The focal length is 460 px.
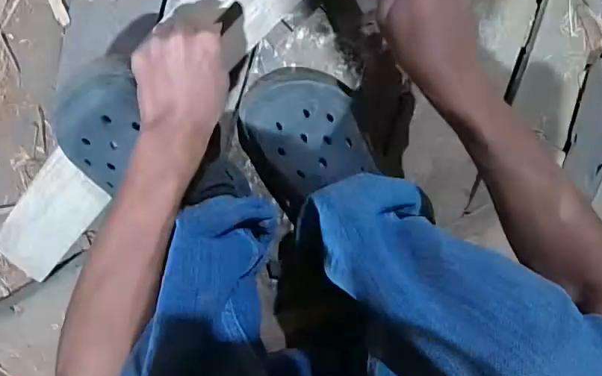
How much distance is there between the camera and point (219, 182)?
1.461ft

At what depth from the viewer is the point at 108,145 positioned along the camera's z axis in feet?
1.207

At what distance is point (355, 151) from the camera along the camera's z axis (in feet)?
1.579

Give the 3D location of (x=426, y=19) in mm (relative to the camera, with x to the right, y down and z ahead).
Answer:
(100, -132, 337)

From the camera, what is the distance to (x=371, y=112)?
521mm

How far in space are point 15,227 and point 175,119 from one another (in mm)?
315

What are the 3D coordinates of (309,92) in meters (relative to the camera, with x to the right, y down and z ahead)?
(0.009, -0.099, 0.468)

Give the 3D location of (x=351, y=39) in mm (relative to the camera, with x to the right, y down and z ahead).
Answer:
(56, -162, 484)

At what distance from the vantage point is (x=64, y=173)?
0.464 metres

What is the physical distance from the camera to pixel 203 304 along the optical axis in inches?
11.05

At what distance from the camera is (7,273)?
564 mm

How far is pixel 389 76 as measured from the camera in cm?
50.9

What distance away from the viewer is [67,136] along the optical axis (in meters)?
0.352
